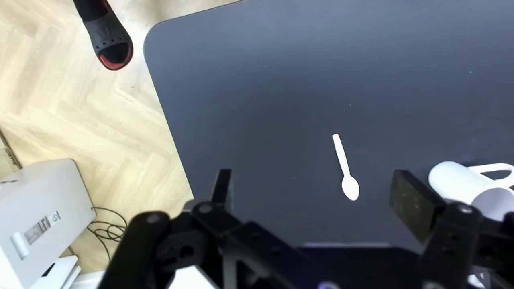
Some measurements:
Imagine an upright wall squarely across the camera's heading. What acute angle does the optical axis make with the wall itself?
roughly 19°
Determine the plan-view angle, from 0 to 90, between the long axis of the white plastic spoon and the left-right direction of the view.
roughly 65°
